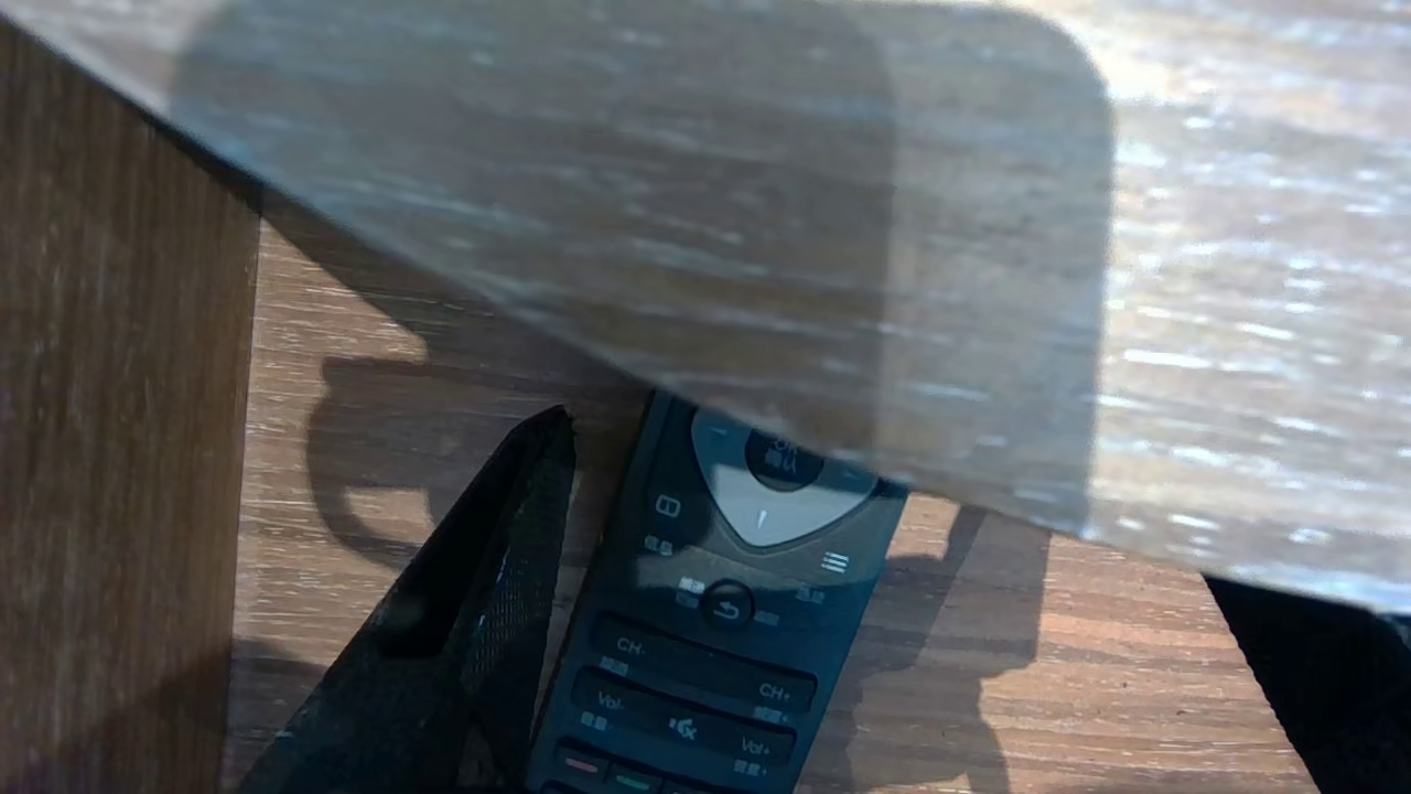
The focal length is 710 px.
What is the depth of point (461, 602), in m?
0.07
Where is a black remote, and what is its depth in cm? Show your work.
Location: (742, 549)
Edge pixels: (584, 587), (836, 680)
Size in pixels = √((836 − 584)² + (680 − 587)²) = 269 px
Actual size ≈ 4.7 cm
Depth = focal length × actual size / size in pixels = 710 × 4.7 / 269 = 12.4 cm
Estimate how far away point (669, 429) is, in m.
0.12
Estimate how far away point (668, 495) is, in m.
0.12
